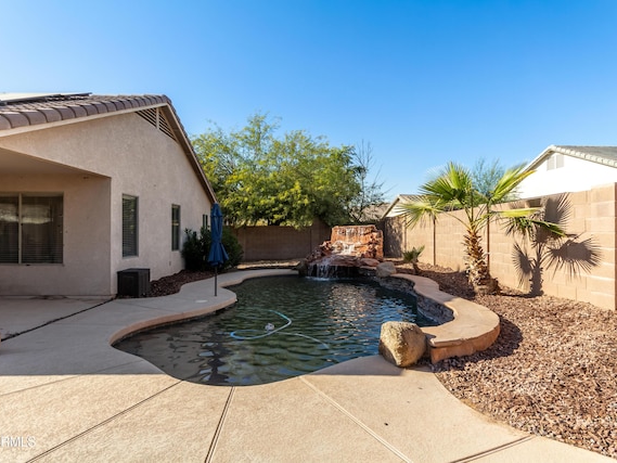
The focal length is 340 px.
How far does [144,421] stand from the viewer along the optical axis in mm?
2965

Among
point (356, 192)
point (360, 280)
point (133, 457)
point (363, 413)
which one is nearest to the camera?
point (133, 457)

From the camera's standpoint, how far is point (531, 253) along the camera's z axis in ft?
26.6

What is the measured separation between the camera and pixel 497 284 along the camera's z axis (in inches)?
336

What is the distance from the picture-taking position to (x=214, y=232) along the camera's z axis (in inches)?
374

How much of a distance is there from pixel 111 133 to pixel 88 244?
273 centimetres

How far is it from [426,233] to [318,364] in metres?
12.0

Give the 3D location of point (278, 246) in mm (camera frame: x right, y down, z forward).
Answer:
(-1856, 931, 20981)

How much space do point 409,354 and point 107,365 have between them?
3.73m

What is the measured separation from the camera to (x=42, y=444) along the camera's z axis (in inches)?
104

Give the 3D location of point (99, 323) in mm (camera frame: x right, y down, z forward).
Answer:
(-3711, 1635, 6053)

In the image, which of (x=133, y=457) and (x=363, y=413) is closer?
(x=133, y=457)

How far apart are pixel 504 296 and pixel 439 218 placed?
21.2 feet

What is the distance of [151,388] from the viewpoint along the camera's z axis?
359cm

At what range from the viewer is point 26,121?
4982 mm

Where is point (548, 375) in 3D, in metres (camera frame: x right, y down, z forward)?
(2.66, 1.60, 3.84)

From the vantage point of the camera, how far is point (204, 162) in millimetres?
22022

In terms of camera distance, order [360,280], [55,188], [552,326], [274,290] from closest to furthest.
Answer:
[552,326] → [55,188] → [274,290] → [360,280]

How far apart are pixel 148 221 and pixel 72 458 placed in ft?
28.4

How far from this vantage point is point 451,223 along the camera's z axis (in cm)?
1313

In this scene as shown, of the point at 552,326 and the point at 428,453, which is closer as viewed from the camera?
the point at 428,453

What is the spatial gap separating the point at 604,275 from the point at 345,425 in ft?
19.4

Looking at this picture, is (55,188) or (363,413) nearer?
(363,413)
